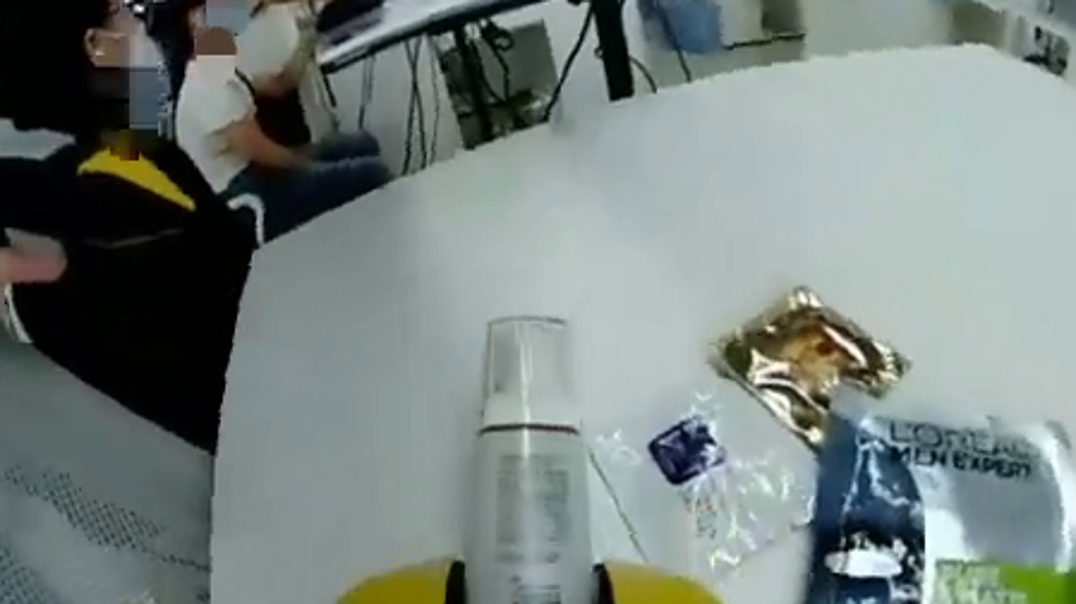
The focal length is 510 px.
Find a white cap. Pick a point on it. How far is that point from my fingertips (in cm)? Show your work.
Where the fingertips would meet: at (578, 546), depth ≈ 12.8 cm
White cap: at (528, 379), depth ≈ 13.5 cm
Forward = object depth - fingertip depth = 13.5 - 12.8 = 0.7 cm
Right of the fingertips ≈ -1.4 cm
Down from the fingertips ≈ -4.5 cm
Distance = √(forward² + right² + down²) = √(0.7² + (-1.4)² + (-4.5)²) = 4.8 cm
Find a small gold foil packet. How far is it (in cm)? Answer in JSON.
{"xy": [799, 348], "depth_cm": 18.4}
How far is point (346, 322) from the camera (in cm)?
27.2
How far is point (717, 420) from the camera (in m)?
0.173
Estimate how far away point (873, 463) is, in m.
0.140
